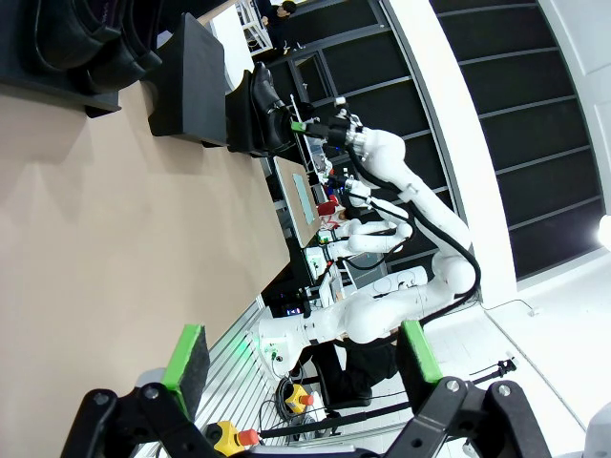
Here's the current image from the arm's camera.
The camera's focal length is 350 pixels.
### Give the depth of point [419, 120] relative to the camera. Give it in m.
4.406 m, roughly.

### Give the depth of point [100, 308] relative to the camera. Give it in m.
0.342 m, roughly.

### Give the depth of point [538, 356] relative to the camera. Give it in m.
2.714 m, roughly.

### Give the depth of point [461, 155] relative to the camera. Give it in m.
4.113 m, roughly.

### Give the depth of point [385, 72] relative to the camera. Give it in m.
4.371 m, roughly.

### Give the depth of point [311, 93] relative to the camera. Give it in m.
4.670 m, roughly.

